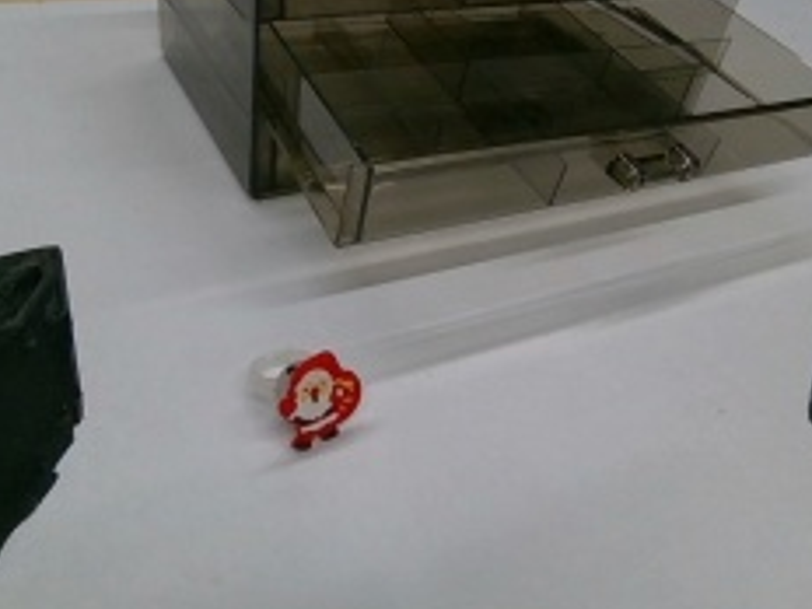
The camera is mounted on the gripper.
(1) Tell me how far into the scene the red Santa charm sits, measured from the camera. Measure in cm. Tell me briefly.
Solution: 20.2 cm or so.
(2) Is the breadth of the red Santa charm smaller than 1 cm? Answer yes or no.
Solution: no
